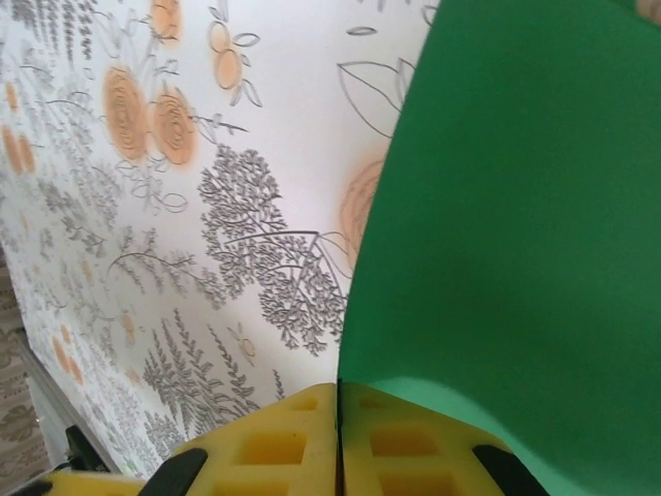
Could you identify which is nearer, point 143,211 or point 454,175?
point 454,175

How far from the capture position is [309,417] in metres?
0.073

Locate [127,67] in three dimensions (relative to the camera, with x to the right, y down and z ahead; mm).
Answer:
(-86, -75, 167)

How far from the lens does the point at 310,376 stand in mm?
140

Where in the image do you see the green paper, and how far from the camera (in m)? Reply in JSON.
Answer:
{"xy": [516, 227], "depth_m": 0.080}

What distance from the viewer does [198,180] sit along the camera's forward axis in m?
0.154

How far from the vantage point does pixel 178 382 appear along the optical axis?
220 mm

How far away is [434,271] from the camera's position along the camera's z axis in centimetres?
9.2

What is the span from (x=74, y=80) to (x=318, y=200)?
0.173m

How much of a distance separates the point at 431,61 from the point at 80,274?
0.294 meters

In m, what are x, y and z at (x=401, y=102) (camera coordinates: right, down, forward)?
(0.015, -0.033, 0.091)

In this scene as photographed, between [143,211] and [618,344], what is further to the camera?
[143,211]

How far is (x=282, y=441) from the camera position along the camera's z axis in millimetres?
70

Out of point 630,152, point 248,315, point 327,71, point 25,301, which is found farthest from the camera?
point 25,301

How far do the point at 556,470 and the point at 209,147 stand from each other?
0.454 feet

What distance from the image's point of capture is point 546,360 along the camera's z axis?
0.274 ft

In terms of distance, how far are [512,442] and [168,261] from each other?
157 millimetres

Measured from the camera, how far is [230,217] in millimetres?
146
